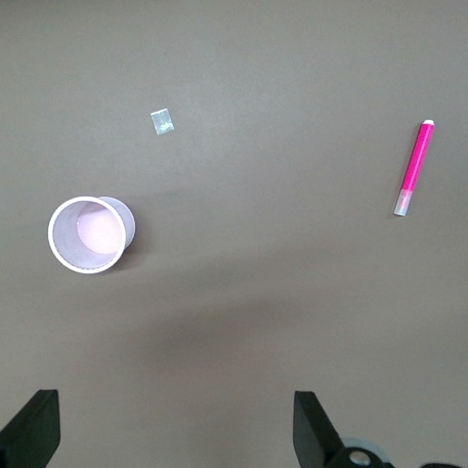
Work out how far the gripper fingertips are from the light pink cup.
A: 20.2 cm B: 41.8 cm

B

